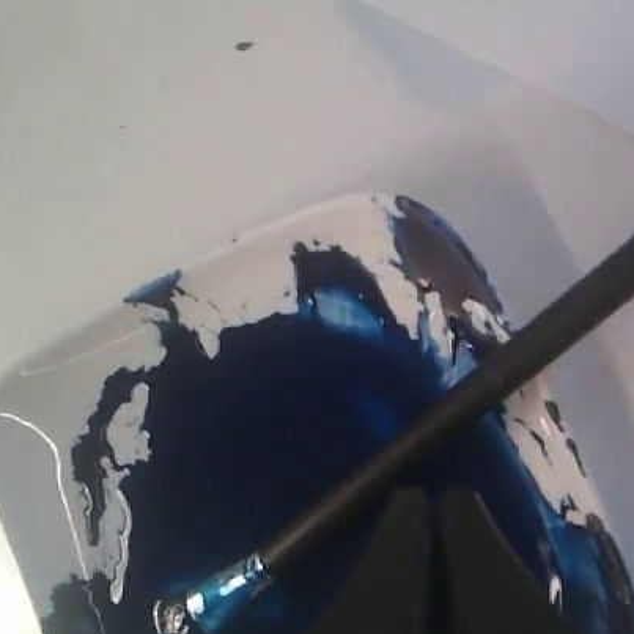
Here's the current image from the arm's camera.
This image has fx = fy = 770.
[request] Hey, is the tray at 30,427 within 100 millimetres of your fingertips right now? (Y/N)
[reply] N
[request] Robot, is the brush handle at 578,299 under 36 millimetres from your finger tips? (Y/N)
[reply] N
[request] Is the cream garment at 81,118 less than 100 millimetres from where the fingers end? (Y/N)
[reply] cream garment not visible
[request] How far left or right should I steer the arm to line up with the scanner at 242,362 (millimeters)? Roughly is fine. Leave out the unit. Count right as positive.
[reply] scanner not found
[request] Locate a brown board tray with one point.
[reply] not found
